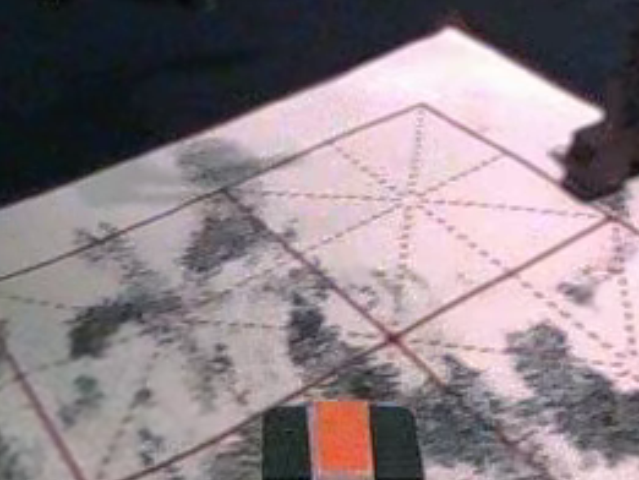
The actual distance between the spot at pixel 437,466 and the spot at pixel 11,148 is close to 220mm.
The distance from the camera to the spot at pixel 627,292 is 309mm.
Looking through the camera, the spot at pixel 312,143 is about 382mm away.
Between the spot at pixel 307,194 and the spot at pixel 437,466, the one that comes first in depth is the spot at pixel 437,466.
